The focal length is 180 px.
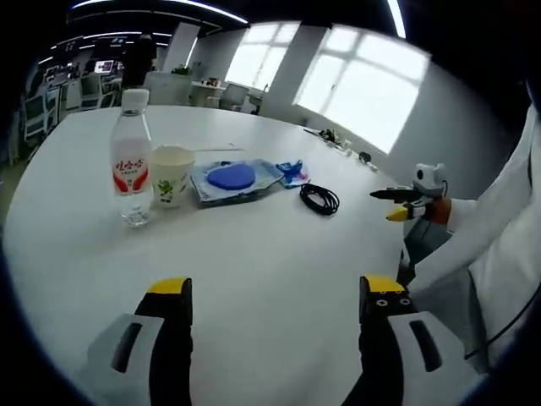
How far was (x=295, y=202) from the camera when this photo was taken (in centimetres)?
41.0

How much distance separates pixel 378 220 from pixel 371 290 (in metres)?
0.53

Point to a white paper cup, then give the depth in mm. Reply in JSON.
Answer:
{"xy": [171, 176], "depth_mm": 211}

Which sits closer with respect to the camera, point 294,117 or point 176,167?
point 176,167

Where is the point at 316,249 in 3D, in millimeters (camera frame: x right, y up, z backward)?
(73, -87, -306)

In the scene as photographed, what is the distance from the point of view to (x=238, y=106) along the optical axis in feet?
8.72

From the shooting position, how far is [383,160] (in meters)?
1.95

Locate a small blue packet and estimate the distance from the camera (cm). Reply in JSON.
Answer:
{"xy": [292, 169], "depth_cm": 50.4}

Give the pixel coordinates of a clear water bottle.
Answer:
[129,169]

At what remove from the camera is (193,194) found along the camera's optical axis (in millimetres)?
297

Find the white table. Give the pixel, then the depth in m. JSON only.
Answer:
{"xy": [280, 253], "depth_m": 0.268}

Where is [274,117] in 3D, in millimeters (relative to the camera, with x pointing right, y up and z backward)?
(-29, 1469, -2908)

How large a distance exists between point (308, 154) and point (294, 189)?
41.3 centimetres

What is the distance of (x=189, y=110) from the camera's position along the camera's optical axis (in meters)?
0.76

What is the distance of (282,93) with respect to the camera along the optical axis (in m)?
2.69

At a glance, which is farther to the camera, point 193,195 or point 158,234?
point 193,195

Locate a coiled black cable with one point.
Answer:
(320, 200)

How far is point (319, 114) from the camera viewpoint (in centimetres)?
239.2

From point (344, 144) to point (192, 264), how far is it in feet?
5.85

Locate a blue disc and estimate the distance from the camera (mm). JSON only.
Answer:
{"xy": [232, 178], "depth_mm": 356}

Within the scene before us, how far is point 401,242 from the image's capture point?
0.47 metres

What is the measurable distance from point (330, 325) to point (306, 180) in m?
0.41

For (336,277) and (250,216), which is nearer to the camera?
(336,277)
